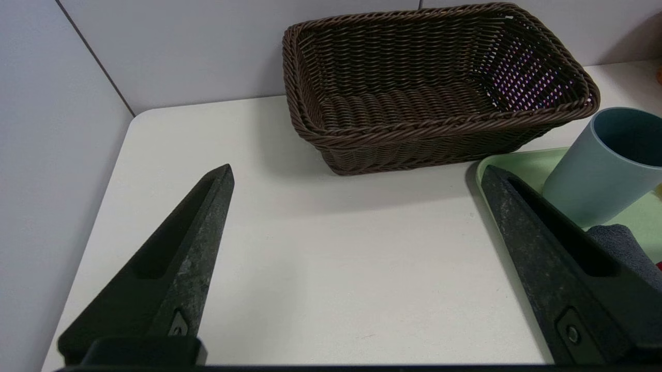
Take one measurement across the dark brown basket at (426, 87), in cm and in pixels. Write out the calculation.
Physical size ≈ 29.7 cm
Opposite edges: (287, 100), (584, 71)
Size in the image = sqrt((584 - 287)^2 + (100 - 71)^2) = 298 px
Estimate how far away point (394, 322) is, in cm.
29.1
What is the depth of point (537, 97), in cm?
37.4
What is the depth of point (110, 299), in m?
0.066
